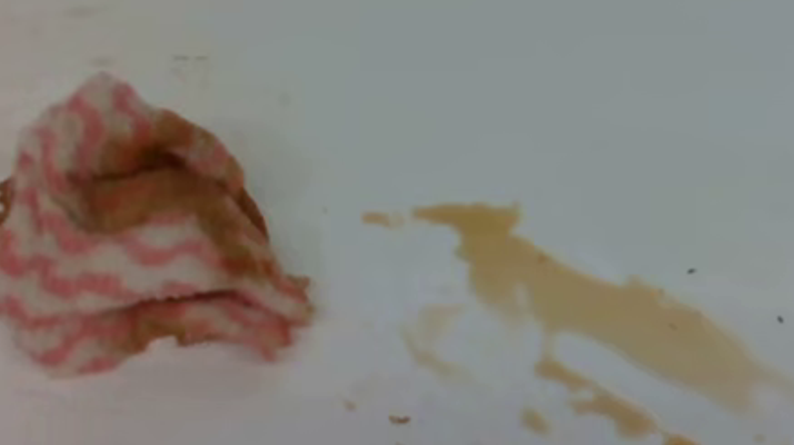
Along the camera's viewing axis, the streaked stain is four hundred twelve millimetres out.
The true width of the rag is ninety-six millimetres.
